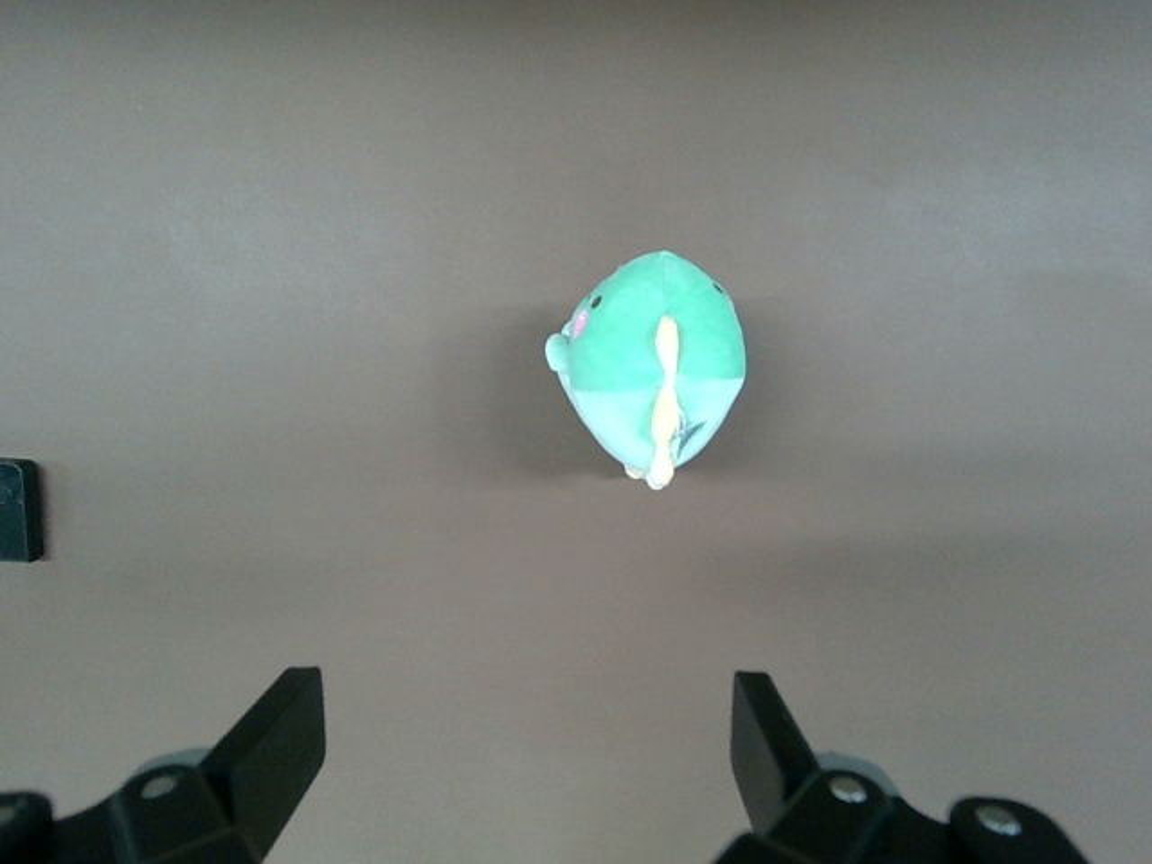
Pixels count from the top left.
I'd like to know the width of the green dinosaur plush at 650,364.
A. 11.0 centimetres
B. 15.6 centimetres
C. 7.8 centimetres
A.

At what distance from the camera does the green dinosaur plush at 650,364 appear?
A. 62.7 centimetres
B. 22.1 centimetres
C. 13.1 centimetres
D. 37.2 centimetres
D.

